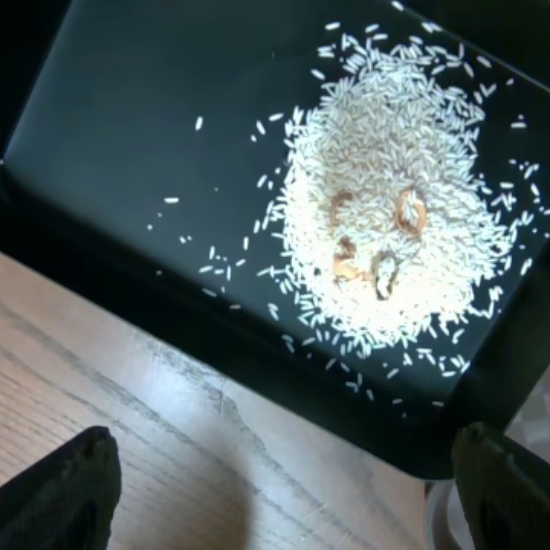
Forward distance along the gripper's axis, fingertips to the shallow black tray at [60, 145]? 0.172 m
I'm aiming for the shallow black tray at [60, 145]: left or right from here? Left
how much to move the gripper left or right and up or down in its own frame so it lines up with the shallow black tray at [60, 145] Left: 0.108 m, then up: 0.023 m
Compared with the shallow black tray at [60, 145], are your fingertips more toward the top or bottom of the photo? Bottom
